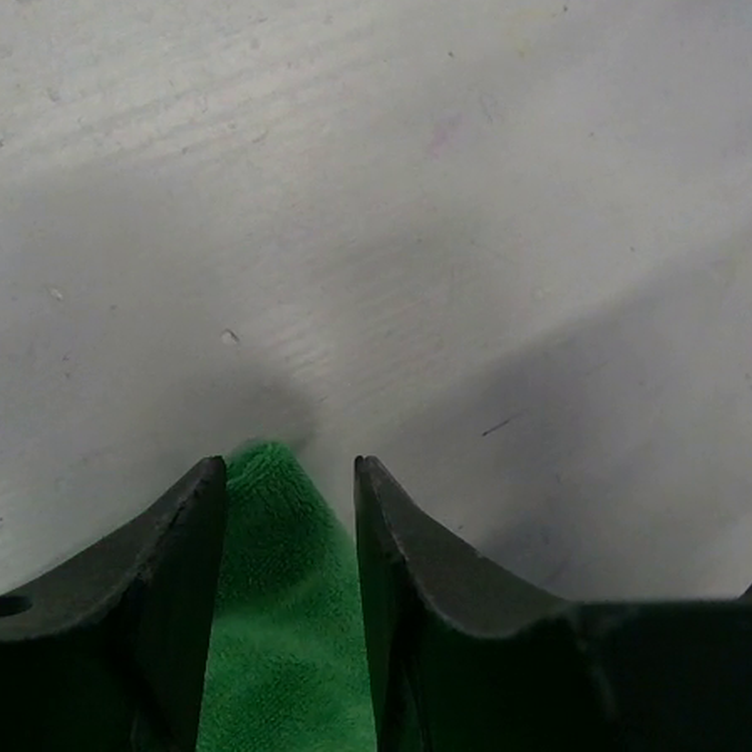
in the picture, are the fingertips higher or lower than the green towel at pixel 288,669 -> higher
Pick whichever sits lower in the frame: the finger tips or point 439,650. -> point 439,650
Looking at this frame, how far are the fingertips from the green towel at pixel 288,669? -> about 63 millimetres
